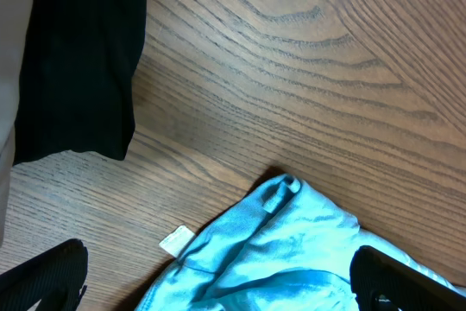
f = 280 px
Question: To reach the small white tag at (179, 238), which is stationary, would the dark cloth at (86, 33) move closer to the camera or farther from the camera?
Answer: farther

Question: With respect to the blue cloth at (265, 262), where is the dark cloth at (86, 33) in depth from the camera: closer or farther?
Answer: closer

Question: In terms of horizontal position, is the gripper to the right of the small white tag at (179, 238)?
Answer: yes

Question: To put the blue cloth at (265, 262) at the dark cloth at (86, 33), which way in the frame must it move? Answer with up or down.
Answer: up

Question: In terms of the image's left and right, which way does the dark cloth at (86, 33) go to reach the blue cloth at (265, 262)?
Answer: right

Question: Looking from the dark cloth at (86, 33) in the image, is the small white tag at (179, 238) up or down?
Answer: down

